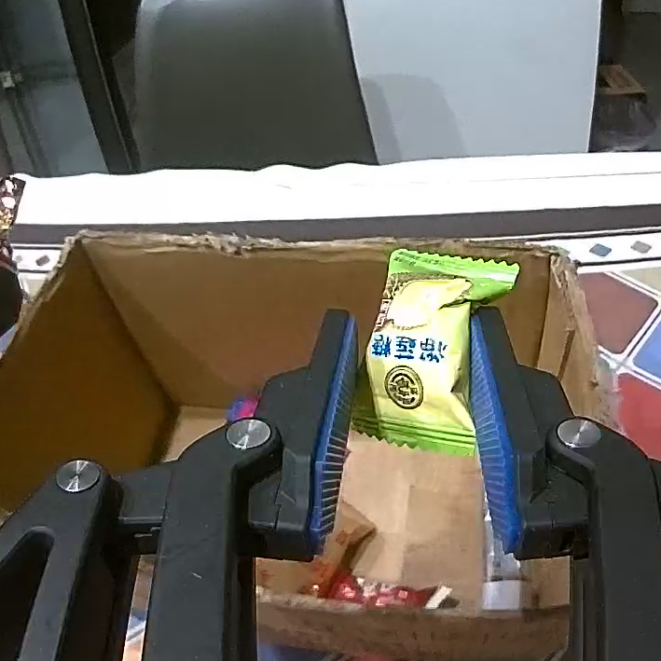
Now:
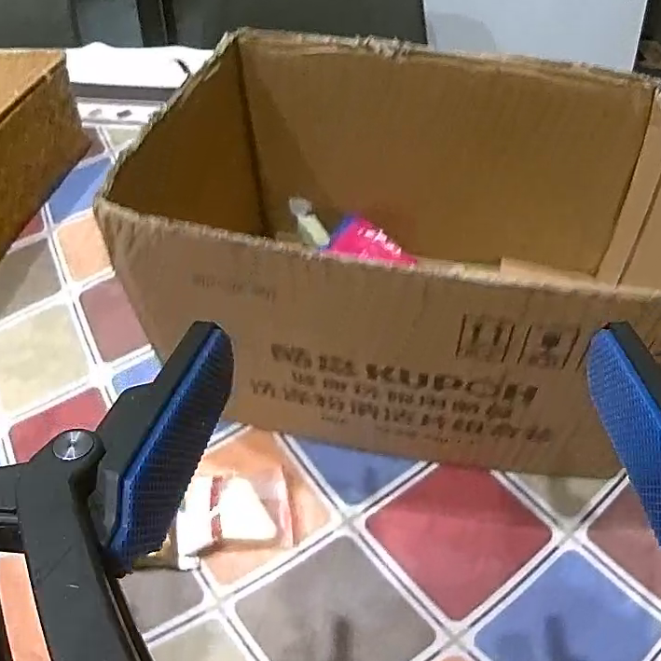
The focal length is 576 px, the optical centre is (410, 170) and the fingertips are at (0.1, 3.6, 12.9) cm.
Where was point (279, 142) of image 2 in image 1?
[153, 332]
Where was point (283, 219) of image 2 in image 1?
[183, 396]
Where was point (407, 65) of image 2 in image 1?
[255, 259]
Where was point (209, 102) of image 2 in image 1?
[63, 312]
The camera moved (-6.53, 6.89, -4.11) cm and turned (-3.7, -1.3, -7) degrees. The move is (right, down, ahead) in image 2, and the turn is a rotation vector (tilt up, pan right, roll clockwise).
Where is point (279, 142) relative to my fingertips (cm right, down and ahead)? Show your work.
Same point in image 1: (153, 332)
Lens distortion: too large to triangulate
Estimated depth ≈ 33.3 cm
Right of the camera = (x - centre x) * depth / focal length = (279 - 410) * 33.3 / 576 = -7.6 cm
Down from the camera = (y - centre y) * depth / focal length = (142 - 170) * 33.3 / 576 = -1.6 cm
From the fingertips = (right, down, depth) - fingertips = (-7.6, -1.6, 33.3) - (0.1, 3.6, 12.9) = (-7.7, -5.2, 20.4) cm
Would the fingertips close on that exact spot? no
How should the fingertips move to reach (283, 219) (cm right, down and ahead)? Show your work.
Same point in image 1: (183, 396)
Lens distortion: too large to triangulate
Estimated depth ≈ 37.0 cm
Right of the camera ≈ -8.3 cm
Down from the camera ≈ 3.2 cm
From the fingertips = (right, down, depth) - fingertips = (-8.3, 3.2, 37.0) - (0.1, 3.6, 12.9) = (-8.4, -0.4, 24.1) cm
Would the fingertips close on that exact spot? no
